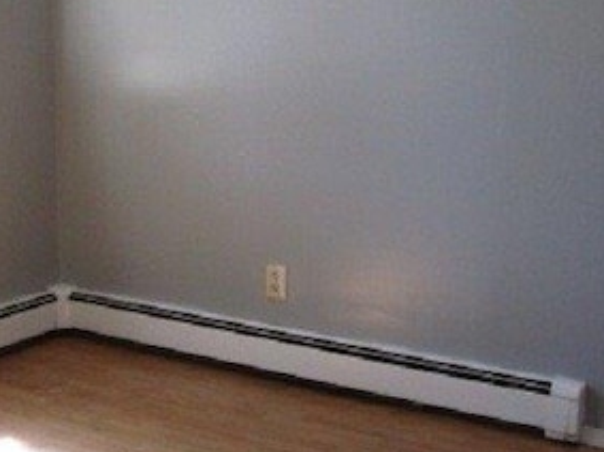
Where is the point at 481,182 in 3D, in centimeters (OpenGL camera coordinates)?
(57, 14, -309)

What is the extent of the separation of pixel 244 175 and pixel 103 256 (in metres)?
0.77

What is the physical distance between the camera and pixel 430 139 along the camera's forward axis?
314 centimetres

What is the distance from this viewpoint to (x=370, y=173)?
10.7 feet

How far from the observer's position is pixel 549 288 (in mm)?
3055

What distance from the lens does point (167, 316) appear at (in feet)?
12.1

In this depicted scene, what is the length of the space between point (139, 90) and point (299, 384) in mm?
1246

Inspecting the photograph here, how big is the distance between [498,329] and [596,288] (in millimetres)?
341

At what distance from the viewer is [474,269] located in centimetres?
315

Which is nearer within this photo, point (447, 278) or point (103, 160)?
point (447, 278)

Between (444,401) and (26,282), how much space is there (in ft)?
5.66

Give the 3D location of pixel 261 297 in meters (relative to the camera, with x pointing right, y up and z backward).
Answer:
(-0.15, -0.26, -3.56)

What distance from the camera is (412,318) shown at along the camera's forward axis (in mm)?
3286

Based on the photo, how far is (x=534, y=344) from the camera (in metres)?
3.11

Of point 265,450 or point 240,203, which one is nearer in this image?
point 265,450

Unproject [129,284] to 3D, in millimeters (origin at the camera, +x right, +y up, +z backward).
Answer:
(-686, -231, -3842)

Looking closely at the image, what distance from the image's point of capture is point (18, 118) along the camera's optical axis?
369cm

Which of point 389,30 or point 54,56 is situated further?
point 54,56

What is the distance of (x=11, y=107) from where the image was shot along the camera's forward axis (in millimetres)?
3659

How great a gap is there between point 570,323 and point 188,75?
1.58m

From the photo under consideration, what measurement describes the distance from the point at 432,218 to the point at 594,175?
0.53 metres
